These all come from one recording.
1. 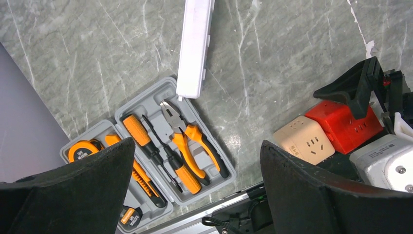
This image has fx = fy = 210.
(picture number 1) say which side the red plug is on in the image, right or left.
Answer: right
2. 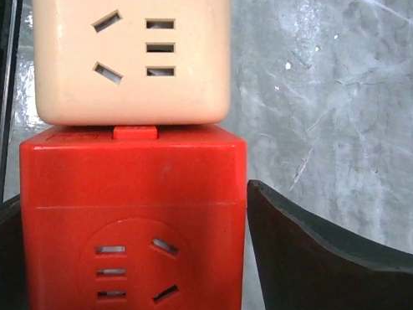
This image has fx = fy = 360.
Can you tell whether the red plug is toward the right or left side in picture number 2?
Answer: left
